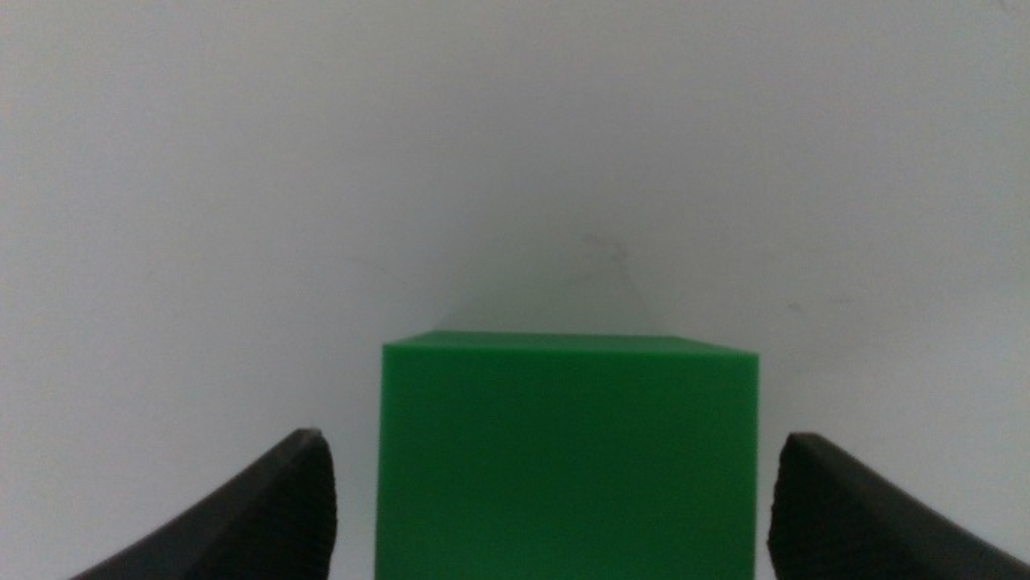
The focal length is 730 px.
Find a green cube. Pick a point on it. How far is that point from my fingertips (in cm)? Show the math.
Where the fingertips would meet: at (555, 482), depth ≈ 11.9 cm
Green cube: at (570, 442), depth ≈ 10.5 cm
Forward = object depth - fingertip depth = 10.5 - 11.9 = -1.4 cm
Right of the fingertips ≈ 0.1 cm
Down from the fingertips ≈ -0.9 cm
Straight-line distance = √(forward² + right² + down²) = √((-1.4)² + 0.1² + (-0.9)²) = 1.7 cm
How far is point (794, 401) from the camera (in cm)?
15.6
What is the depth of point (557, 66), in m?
0.16
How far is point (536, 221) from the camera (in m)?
0.16
